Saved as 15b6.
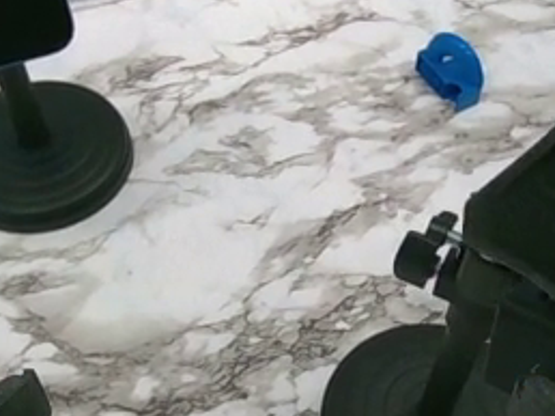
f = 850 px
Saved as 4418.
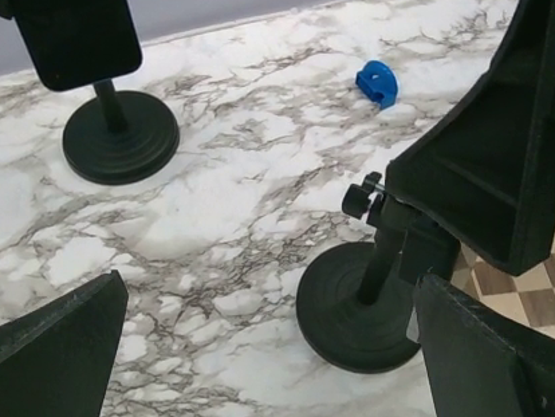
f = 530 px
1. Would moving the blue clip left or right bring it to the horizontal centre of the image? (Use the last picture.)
left
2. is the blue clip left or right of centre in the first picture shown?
right
